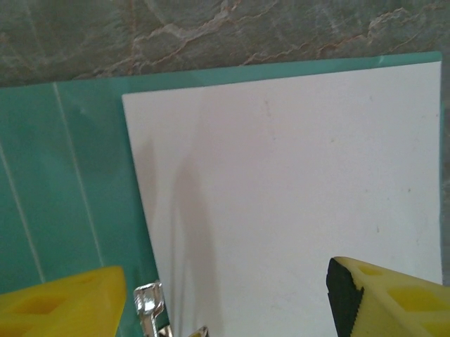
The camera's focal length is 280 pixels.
Q1. With columns numbered from the left edge, is the column shift that would bring the green folder to the centre negative or positive?
A1. positive

Q2. If I add a logo on one half, which half keeps it off the green folder, left or right?
A2. right

